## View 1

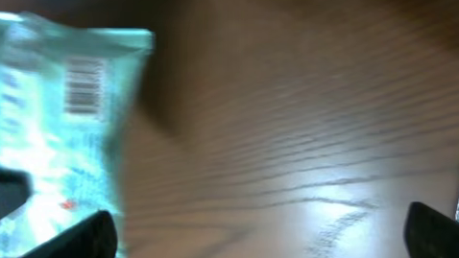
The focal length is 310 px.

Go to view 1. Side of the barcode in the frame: left.
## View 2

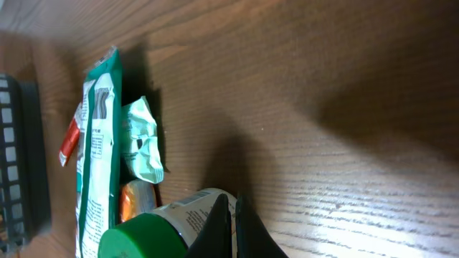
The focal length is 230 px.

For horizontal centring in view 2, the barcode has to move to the right.
